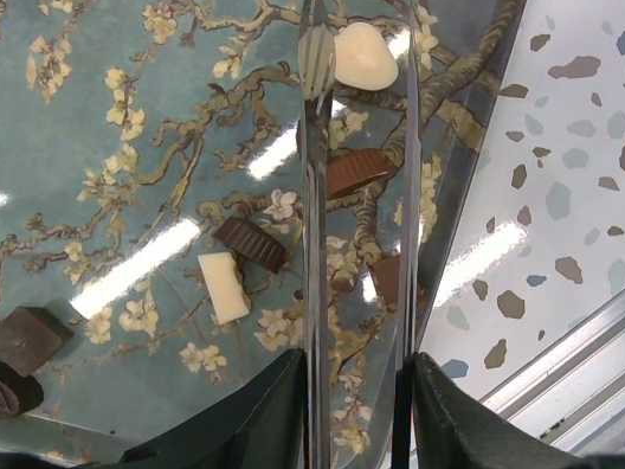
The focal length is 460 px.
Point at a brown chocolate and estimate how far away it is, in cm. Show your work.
Position in the image: (239, 233)
Edges: (223, 225), (285, 260)
Size in the image = √((285 - 223)² + (260 - 225)²) = 71 px
True size ≈ 3.4 cm
Distance = focal length · true size / size in the image = 460 · 3.4 / 71 = 22.0 cm
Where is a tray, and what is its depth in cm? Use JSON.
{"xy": [147, 111], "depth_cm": 23.4}
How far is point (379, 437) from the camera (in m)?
0.261
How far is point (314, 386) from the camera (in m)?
0.137
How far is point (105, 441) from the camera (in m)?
0.248
